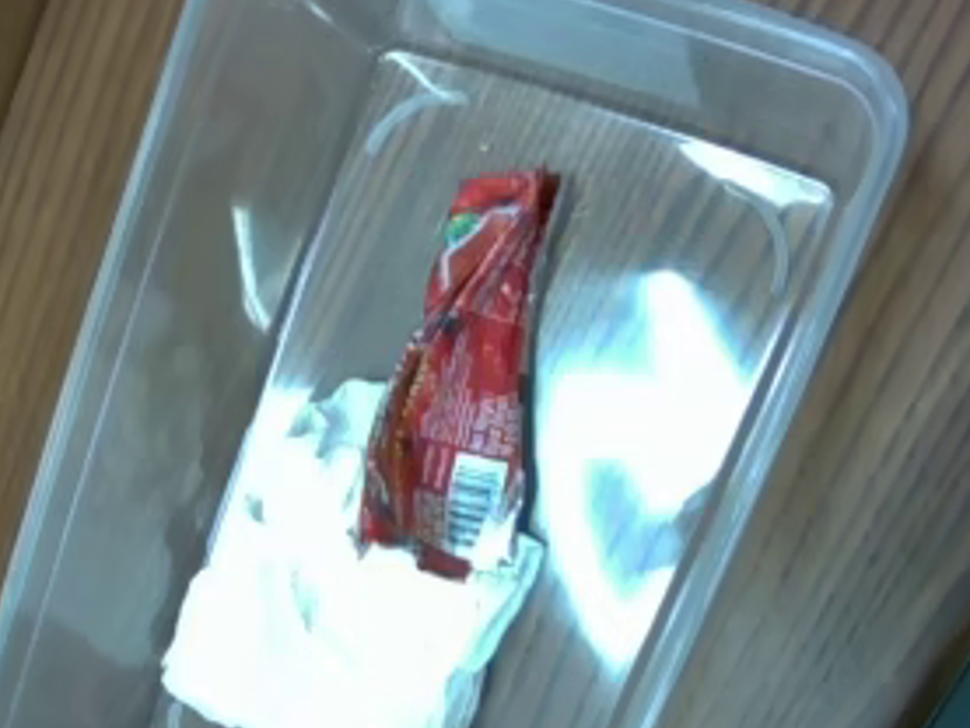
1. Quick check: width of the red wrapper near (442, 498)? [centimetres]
roughly 4.0 centimetres
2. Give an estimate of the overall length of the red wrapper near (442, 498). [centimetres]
roughly 13.0 centimetres
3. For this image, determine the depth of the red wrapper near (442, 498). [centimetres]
roughly 35.7 centimetres
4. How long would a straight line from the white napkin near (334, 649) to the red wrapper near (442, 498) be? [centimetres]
roughly 7.0 centimetres
